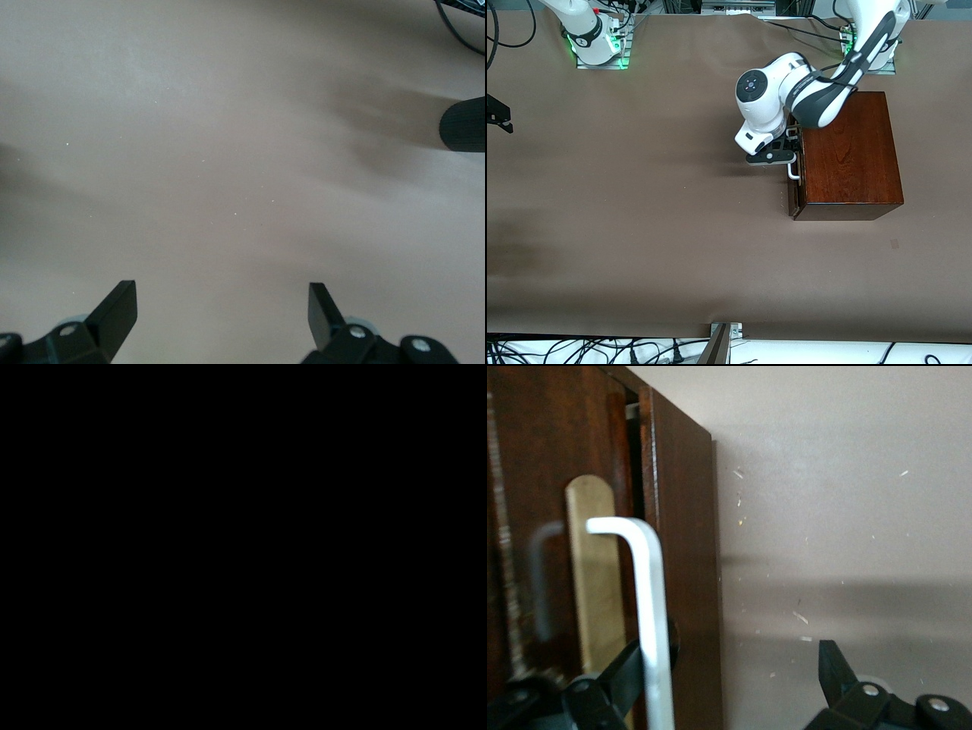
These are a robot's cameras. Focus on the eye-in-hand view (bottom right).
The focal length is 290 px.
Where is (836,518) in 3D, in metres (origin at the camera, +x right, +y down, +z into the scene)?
(0.093, -0.029, 0.260)

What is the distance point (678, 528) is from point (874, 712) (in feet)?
0.50

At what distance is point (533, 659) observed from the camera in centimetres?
12.1

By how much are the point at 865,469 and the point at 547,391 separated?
0.752 ft

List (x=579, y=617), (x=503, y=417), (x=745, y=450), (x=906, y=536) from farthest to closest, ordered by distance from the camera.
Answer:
(x=745, y=450)
(x=906, y=536)
(x=579, y=617)
(x=503, y=417)

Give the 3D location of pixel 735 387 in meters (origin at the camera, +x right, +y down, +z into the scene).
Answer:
(0.003, -0.152, 0.271)

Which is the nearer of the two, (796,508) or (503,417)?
(503,417)

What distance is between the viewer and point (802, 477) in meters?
0.26

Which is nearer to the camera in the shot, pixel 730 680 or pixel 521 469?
pixel 521 469

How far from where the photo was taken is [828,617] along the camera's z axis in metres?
0.27

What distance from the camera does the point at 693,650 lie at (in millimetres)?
226

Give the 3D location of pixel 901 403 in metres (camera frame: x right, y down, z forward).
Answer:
(0.137, -0.119, 0.235)

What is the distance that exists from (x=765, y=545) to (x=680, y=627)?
12.0 cm

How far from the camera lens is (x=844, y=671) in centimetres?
11.6

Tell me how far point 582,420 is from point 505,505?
0.195 feet

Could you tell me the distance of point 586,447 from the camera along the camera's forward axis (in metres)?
0.15

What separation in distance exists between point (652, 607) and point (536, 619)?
0.156 feet

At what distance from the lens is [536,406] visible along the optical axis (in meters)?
0.12

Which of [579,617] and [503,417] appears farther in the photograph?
[579,617]

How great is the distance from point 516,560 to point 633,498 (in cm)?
7.3

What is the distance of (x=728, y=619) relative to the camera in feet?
0.99

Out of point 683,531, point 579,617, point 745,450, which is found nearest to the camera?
point 579,617

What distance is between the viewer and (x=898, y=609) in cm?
25.3
